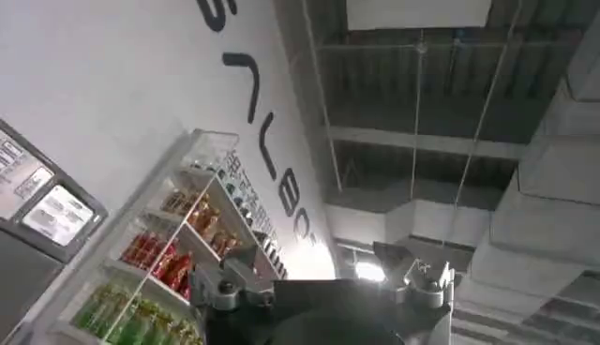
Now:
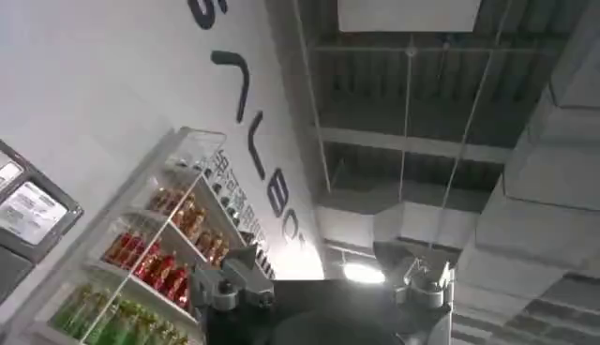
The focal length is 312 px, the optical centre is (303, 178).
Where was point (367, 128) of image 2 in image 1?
[377, 127]
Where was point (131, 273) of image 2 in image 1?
[149, 273]
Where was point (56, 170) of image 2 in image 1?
[76, 173]
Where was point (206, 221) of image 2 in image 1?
[220, 222]
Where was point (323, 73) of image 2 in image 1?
[333, 72]
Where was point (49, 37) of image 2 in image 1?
[68, 44]
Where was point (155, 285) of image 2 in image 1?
[171, 285]
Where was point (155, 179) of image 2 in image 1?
[170, 180]
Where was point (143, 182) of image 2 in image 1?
[159, 183]
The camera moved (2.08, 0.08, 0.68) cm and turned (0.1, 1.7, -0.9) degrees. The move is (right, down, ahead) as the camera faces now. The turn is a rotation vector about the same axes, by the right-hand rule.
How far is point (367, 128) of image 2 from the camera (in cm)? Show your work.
In image 1: (377, 127)
Lens distortion: small
With the camera's turn undone = (377, 127) rotated by (-0.1, -1.7, 0.9) degrees = (368, 129)
Parallax in x = 368 − 367 = 1 px, too small to triangulate
Depth by eye ≈ 408.4 cm
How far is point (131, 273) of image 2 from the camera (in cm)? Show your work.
In image 1: (149, 273)
Lens distortion: small
With the camera's turn undone = (149, 273) rotated by (-0.1, -1.7, 0.9) degrees = (136, 273)
Parallax in x = 136 − 131 = 5 px, too small to triangulate
Depth by eye ≈ 156.9 cm
